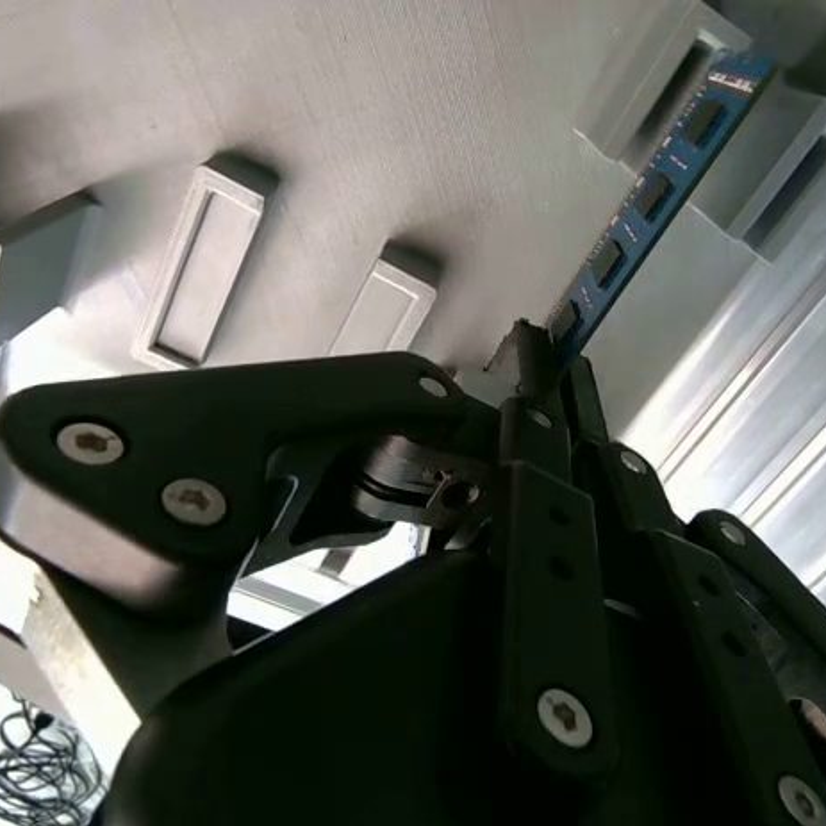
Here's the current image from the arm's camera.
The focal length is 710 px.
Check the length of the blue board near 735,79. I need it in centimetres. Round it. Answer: 7 cm.
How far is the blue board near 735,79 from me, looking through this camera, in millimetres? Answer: 134 mm.
